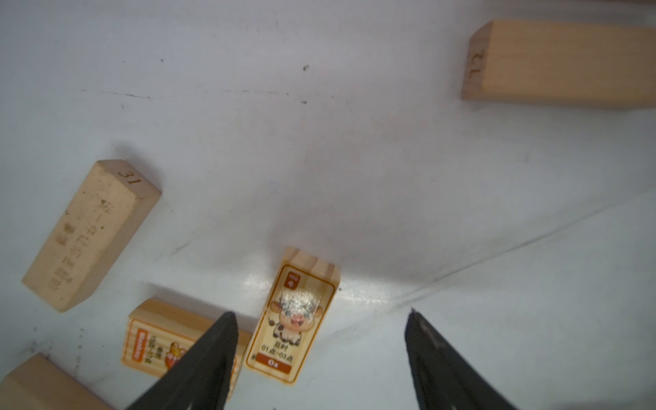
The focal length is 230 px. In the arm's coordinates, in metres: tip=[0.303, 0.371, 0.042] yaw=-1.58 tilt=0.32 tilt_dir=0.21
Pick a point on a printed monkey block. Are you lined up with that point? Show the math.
Printed monkey block: at (156, 340)
Going straight down, the gripper lands at: (320, 303)
Gap right in the picture ≈ -0.083 m
Gap up in the picture ≈ -0.023 m
Picture right, in the arm's axes = (cos(yaw), sin(yaw)) = (cos(-1.58), sin(-1.58)) = (-0.009, -1.000)
Picture up, in the arm's axes = (-sin(yaw), cos(yaw)) = (1.000, -0.009)
Move = gap right × picture right + gap up × picture up = -0.083 × (-0.009, -1.000) + (-0.023) × (1.000, -0.009) = (-0.022, 0.083) m
Goal = tip + move = (0.303, 0.371) + (-0.022, 0.083) = (0.281, 0.454) m
Length of the move = √((-0.022)² + 0.083²) = 0.086 m
Lined up (within 0.02 m)? 0.086 ≥ 0.02, so no
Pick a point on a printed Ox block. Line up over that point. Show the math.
Printed Ox block: at (294, 316)
Going straight down, the gripper lands at: (320, 303)
Gap right in the picture ≈ -0.013 m
Gap up in the picture ≈ -0.007 m
Picture right, in the arm's axes = (cos(yaw), sin(yaw)) = (cos(-1.58), sin(-1.58)) = (-0.009, -1.000)
Picture up, in the arm's axes = (-sin(yaw), cos(yaw)) = (1.000, -0.009)
Move = gap right × picture right + gap up × picture up = -0.013 × (-0.009, -1.000) + (-0.007) × (1.000, -0.009) = (-0.007, 0.013) m
Goal = tip + move = (0.303, 0.371) + (-0.007, 0.013) = (0.296, 0.384) m
Length of the move = √((-0.007)² + 0.013²) = 0.015 m
Already lined up (within 0.02 m)? 0.015 < 0.02, so yes
